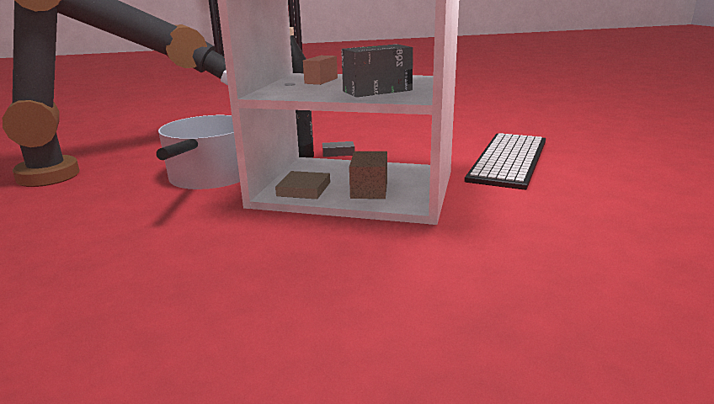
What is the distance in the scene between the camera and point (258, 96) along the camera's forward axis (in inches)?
37.40

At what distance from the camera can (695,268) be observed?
773 mm

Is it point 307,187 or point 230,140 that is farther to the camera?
point 230,140

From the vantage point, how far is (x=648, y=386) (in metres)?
0.56

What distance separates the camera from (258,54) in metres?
1.00

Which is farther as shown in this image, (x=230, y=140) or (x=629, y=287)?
(x=230, y=140)

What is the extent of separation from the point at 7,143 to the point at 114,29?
583 mm

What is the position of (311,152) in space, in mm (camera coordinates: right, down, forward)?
(-113, -123, 1288)

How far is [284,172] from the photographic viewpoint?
115.5cm

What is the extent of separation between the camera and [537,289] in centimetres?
73.2

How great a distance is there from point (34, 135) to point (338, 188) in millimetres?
680

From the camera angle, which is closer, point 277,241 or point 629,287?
point 629,287

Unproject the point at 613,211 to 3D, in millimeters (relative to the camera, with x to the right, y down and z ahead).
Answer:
(478, 18, 961)

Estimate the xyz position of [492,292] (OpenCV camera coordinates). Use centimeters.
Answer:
(19.2, 12.8, 72.7)

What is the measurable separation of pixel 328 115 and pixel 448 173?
2.268 ft

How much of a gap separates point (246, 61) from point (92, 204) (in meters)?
0.44

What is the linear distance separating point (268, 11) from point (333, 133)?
1.696 feet

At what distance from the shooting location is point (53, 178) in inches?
45.84

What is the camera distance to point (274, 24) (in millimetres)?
1057

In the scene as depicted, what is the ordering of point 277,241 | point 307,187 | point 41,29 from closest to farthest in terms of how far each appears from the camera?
point 277,241 < point 307,187 < point 41,29

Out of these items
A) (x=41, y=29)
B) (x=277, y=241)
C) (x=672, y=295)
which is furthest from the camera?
(x=41, y=29)

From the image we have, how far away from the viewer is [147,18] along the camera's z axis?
1.24 m

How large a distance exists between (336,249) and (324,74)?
0.39 m
